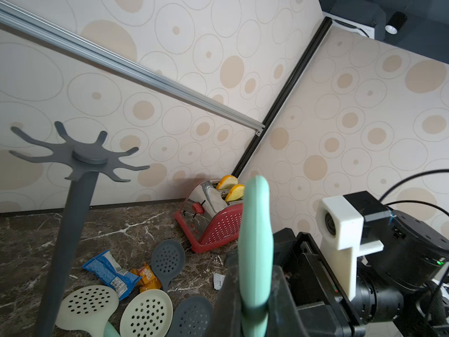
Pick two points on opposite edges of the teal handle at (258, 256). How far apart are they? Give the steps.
Physical size ≈ 1.3 cm
Opposite edges: (238, 256), (272, 256)
Size in pixels = 272 − 238 = 34 px
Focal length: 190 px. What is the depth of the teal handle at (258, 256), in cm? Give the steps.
Distance = focal length × physical size ÷ size in pixels = 190 × 1.3 ÷ 34 = 7.3 cm
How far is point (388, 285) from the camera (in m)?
0.205
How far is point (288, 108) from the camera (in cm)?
90.7
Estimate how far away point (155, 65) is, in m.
0.502
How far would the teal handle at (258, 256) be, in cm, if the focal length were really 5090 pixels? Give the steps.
Distance = focal length × physical size ÷ size in pixels = 5090 × 1.3 ÷ 34 = 194.6 cm
